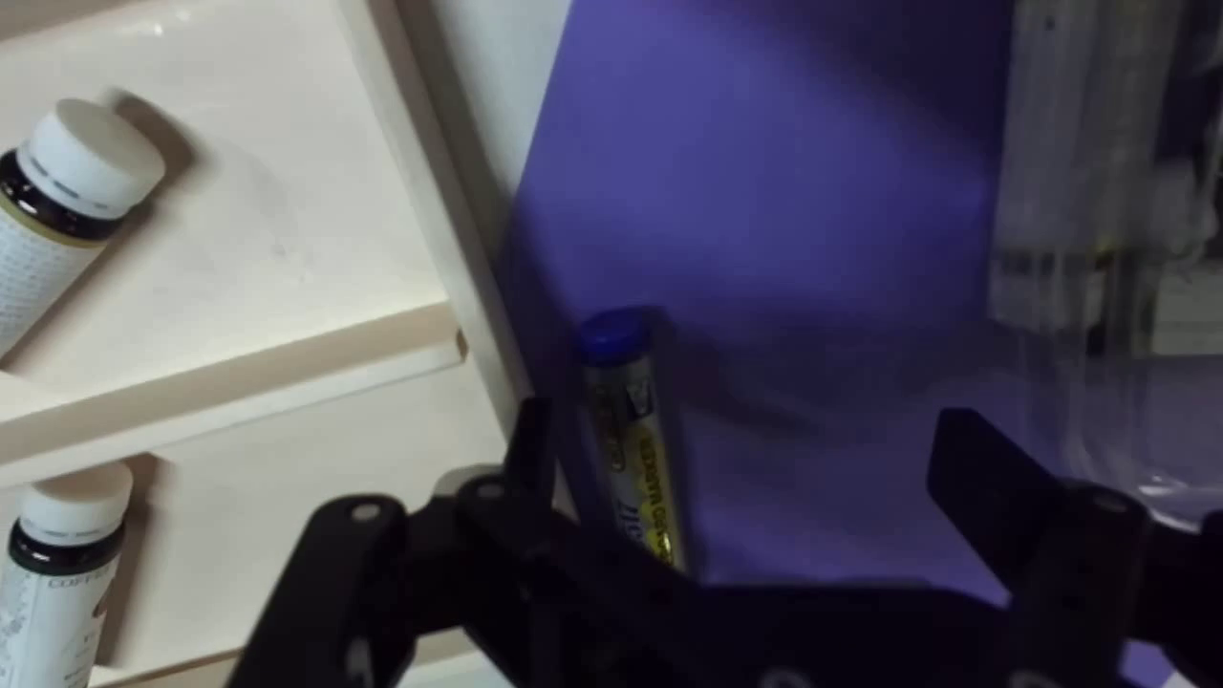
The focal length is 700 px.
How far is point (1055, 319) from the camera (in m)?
0.17
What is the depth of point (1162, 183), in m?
0.15
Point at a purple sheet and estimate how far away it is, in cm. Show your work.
Location: (758, 189)
Edge pixels: (506, 300), (983, 300)
Apparent size = 983 - 506 = 477 px
Physical size: about 12.3 cm
Depth = focal length * physical size / apparent size = 700 * 12.3 / 477 = 18.1 cm
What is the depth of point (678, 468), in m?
0.20
